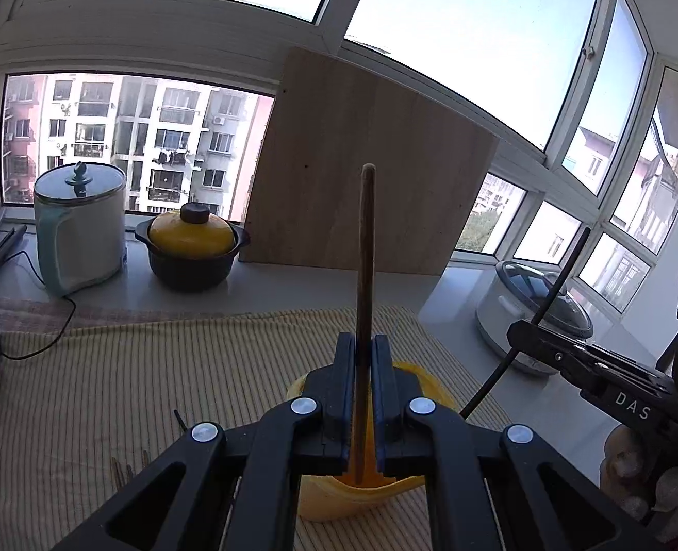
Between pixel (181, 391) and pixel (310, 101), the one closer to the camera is pixel (181, 391).
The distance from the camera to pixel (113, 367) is 0.31 meters.
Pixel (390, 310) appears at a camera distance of 0.61 meters.
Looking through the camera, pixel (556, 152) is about 0.88 meters away.
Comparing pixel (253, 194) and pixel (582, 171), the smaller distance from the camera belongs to pixel (253, 194).
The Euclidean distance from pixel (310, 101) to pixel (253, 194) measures 0.19 meters.
